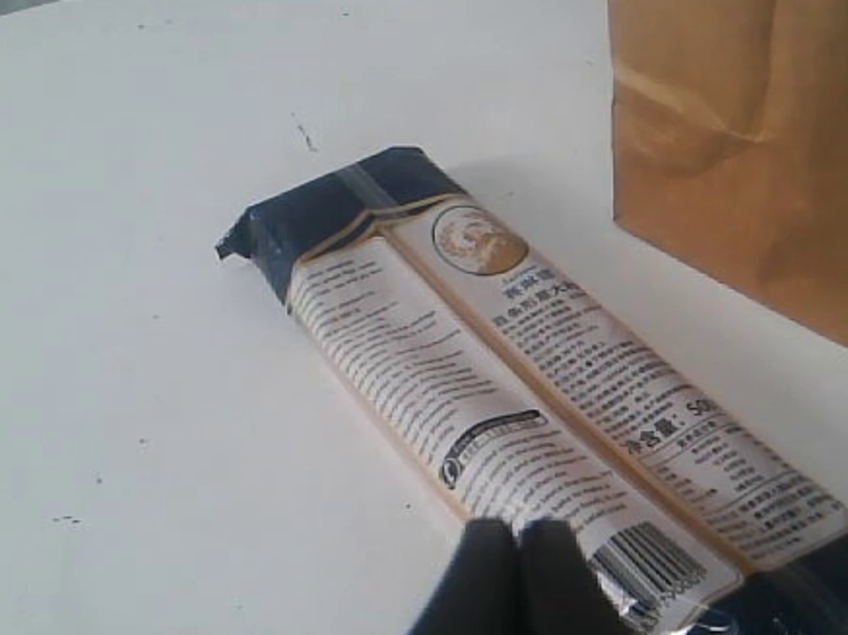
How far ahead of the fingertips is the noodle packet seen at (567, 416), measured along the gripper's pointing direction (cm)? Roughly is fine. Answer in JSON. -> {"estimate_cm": 15}
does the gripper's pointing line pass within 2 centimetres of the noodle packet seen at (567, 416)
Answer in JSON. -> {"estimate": false}
